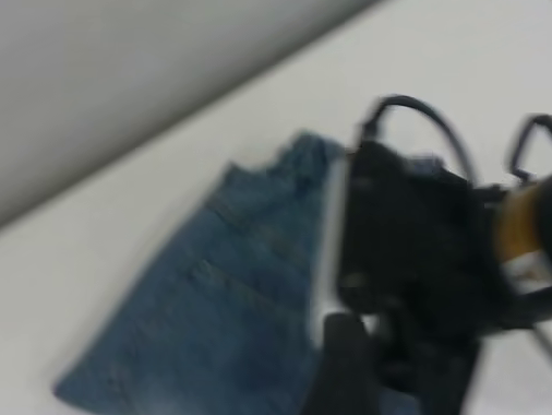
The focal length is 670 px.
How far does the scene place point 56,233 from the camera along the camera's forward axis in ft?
1.725

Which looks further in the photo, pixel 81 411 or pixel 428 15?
pixel 428 15

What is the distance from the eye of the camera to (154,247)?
1.719 ft

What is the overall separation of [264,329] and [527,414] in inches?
7.58

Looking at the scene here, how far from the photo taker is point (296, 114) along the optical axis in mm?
594

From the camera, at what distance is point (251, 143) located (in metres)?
0.581

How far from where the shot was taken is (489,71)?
1.993 ft

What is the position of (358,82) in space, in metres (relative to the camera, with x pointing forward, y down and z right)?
(0.606, -0.114, 0.075)

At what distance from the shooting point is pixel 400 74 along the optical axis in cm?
60.6

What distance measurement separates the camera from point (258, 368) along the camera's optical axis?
18.32 inches

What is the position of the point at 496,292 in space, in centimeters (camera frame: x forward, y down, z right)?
(27.0, 3.4, 8.9)

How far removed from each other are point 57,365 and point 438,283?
0.309 meters

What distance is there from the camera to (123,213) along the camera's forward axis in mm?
536

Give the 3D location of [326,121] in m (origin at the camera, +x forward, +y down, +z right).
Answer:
(0.588, -0.076, 0.045)

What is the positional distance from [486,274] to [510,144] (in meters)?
0.325

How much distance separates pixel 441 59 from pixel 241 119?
192mm

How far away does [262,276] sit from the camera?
501 mm

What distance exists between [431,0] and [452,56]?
0.073m

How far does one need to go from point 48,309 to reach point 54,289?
0.61 inches
